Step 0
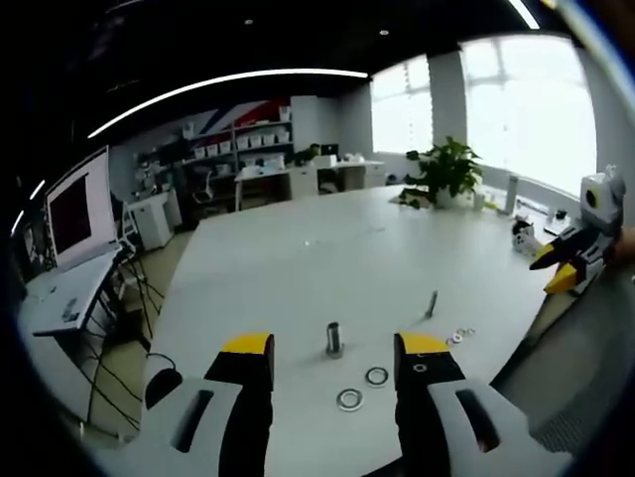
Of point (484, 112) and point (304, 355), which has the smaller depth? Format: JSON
{"answer": "point (304, 355)"}
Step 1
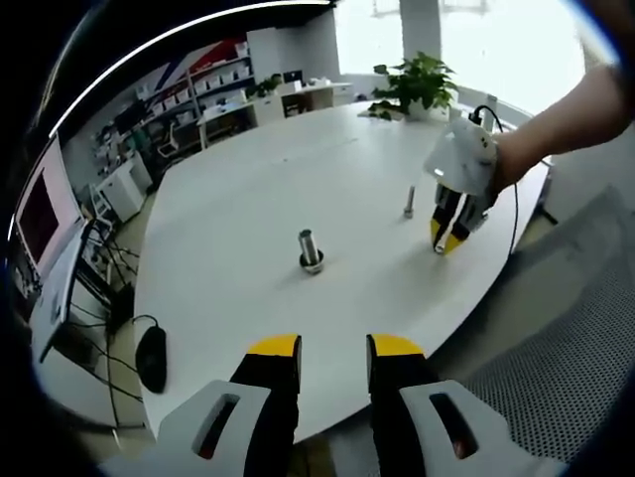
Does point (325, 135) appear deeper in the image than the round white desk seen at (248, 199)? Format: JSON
{"answer": true}
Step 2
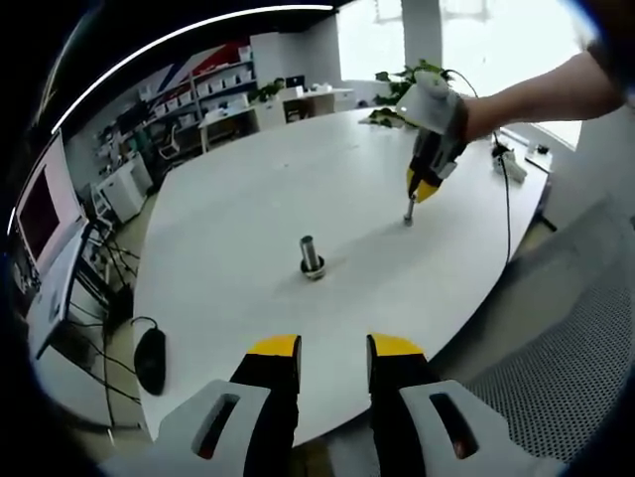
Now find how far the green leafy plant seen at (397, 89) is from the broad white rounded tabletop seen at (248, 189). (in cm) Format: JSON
{"answer_cm": 80.8}
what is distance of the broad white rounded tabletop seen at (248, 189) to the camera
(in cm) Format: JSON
{"answer_cm": 51.9}
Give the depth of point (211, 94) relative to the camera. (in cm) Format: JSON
{"answer_cm": 343.6}
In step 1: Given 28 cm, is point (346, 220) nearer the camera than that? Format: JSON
{"answer": false}
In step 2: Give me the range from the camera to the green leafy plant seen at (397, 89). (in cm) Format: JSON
{"answer_cm": 75.6}
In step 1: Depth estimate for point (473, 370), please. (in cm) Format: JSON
{"answer_cm": 17.3}
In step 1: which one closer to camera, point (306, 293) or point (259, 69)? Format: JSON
{"answer": "point (306, 293)"}
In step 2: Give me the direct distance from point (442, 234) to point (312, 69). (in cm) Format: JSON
{"answer_cm": 530.6}
